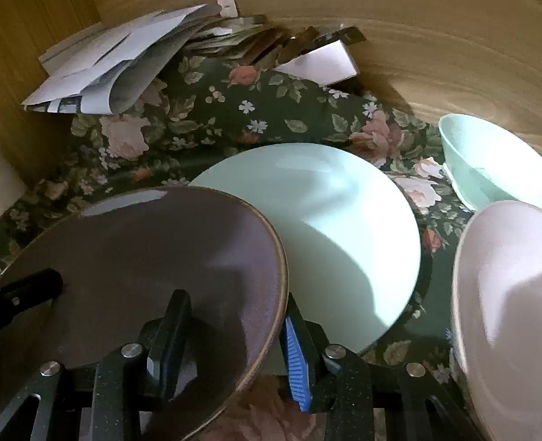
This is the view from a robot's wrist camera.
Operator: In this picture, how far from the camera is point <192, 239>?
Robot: 153 millimetres
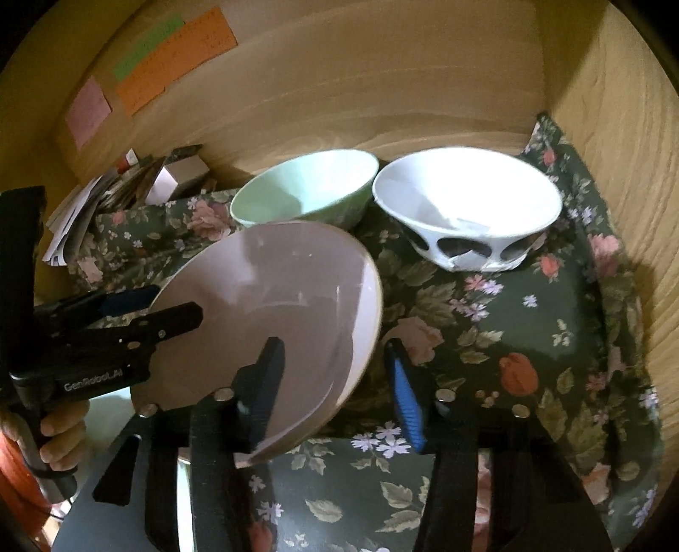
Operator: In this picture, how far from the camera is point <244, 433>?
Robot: 64 millimetres
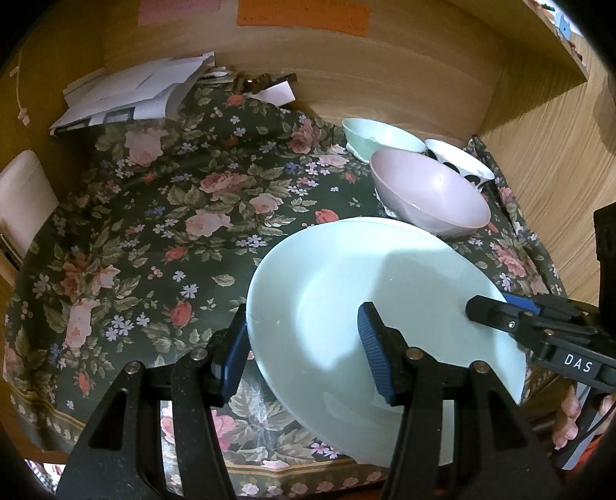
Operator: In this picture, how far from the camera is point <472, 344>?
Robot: 123 millimetres
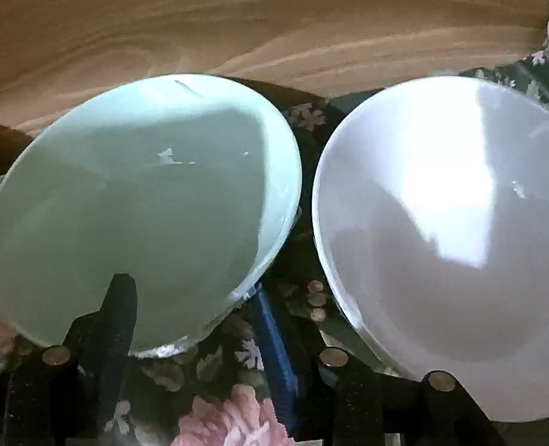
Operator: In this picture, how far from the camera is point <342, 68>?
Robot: 196 millimetres
